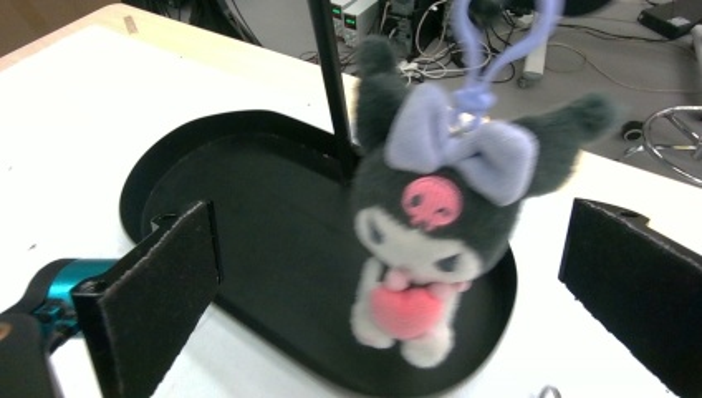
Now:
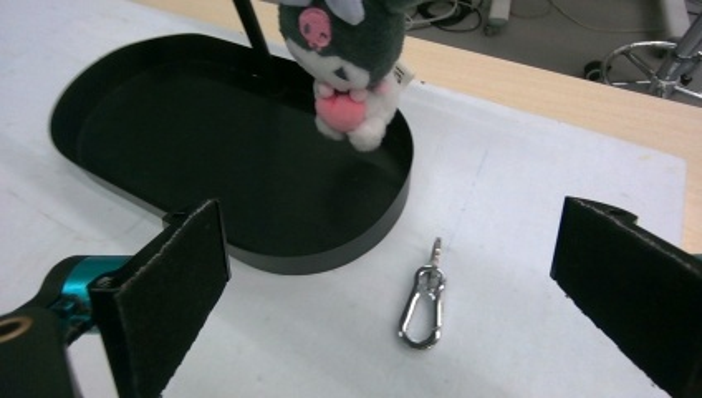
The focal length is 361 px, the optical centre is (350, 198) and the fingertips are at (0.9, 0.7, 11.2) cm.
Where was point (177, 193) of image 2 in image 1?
[244, 290]
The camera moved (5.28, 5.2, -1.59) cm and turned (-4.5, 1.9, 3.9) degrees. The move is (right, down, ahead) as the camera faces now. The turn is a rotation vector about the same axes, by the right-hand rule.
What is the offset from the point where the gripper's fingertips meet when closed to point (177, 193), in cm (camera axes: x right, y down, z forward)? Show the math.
Same point in image 1: (244, 290)
Lens distortion: small
With the camera's turn undone = (244, 290) rotated by (4.5, -1.9, -3.9) degrees = (238, 268)
Disparity in y = 268 - 193 = 75 px
Pixels from centre = 268 - 198 = 70 px
Depth = (focal length · move down - pixels from centre · move ahead) / disparity = (361 · 5.2 - 70 · (-1.59)) / 75 = (1877.2 - (-111.3)) / 75 = 1988.5 / 75 = 26.5 cm
Right of the camera = (x - centre x) · depth / focal length = (177 - 350) · 26.5 / 361 = -12.7 cm
Down from the camera = (y - centre y) · depth / focal length = (193 - 198) · 26.5 / 361 = -0.4 cm
From the fingertips = (right, down, depth) - fingertips = (-12.7, -0.4, 26.5) - (0.9, 0.7, 11.2) = (-13.6, -1.1, 15.3) cm
If I closed now, would that point be between the fingertips? no
